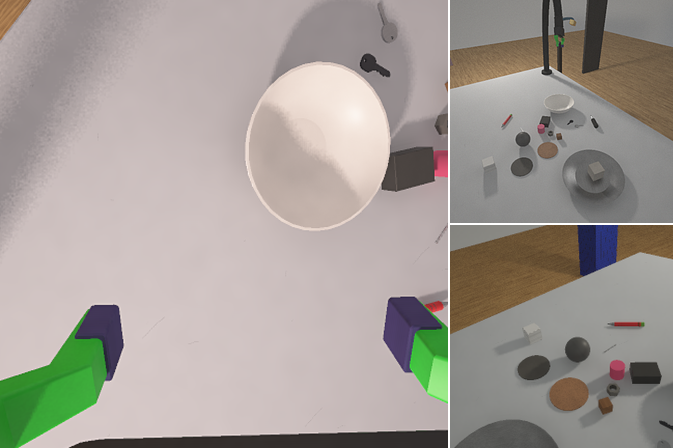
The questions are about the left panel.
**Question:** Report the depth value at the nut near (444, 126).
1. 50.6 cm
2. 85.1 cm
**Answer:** 1

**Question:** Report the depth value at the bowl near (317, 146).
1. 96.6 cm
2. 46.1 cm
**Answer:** 2

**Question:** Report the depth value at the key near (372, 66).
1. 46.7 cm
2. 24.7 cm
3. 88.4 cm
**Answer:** 1

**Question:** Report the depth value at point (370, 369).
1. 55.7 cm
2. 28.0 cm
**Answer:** 1

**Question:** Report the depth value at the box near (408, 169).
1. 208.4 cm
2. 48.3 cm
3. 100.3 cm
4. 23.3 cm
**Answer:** 2

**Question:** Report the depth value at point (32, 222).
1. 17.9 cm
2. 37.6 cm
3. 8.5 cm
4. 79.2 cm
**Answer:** 2

